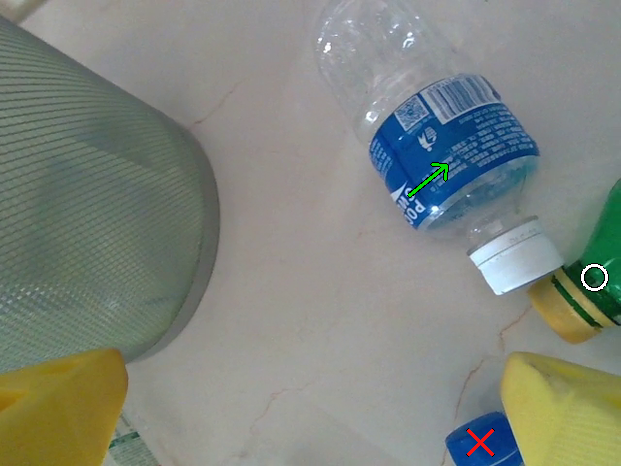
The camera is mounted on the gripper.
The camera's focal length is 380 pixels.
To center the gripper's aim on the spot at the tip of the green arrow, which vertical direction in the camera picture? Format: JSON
{"answer": "up"}

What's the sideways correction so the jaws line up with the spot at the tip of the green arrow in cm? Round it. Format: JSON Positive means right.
{"right_cm": 5}

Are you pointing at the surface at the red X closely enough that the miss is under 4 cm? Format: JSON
{"answer": false}

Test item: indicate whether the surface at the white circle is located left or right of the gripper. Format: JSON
{"answer": "right"}

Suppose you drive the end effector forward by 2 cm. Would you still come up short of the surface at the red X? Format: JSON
{"answer": true}

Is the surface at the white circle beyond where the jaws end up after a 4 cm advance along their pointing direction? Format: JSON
{"answer": true}

